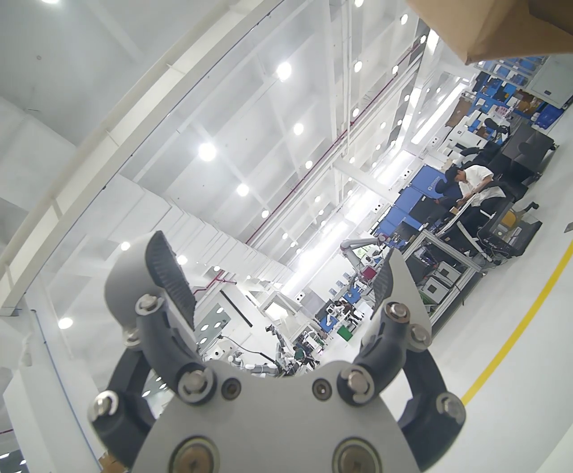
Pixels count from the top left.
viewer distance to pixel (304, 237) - 8.29 m
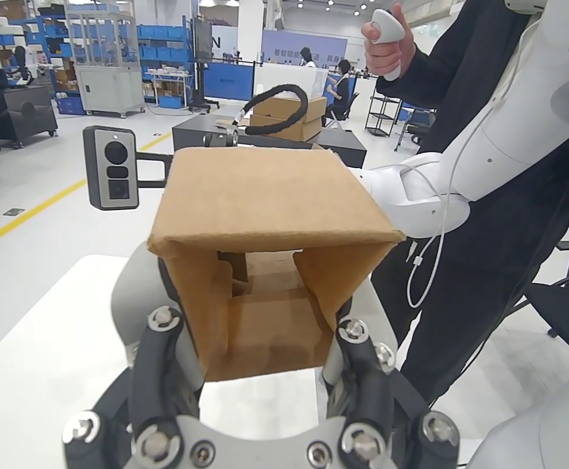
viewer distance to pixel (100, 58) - 4.56 m
